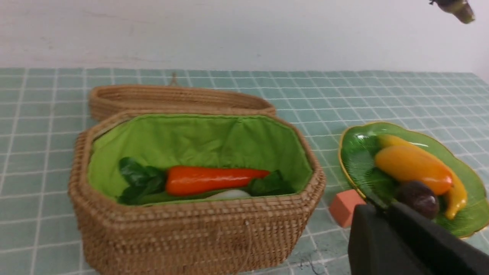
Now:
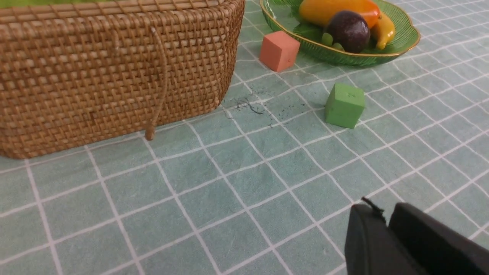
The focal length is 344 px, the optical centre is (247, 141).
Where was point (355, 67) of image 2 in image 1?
hidden
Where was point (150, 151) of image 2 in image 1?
out of view
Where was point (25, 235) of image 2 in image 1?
out of view
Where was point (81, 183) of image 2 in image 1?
out of view
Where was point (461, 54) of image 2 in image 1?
out of view
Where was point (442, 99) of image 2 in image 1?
out of view
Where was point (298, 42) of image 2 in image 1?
hidden
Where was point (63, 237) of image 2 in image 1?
out of view
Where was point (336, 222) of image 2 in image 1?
out of view
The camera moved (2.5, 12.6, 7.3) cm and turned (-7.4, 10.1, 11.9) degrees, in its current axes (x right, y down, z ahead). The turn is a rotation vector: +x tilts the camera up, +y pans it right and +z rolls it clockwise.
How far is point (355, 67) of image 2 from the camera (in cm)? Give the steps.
In image 1: hidden, so can't triangulate
Depth ≈ 49.0 cm
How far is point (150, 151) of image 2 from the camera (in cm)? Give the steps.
In image 1: out of view, so can't triangulate
Depth ≈ 31.5 cm
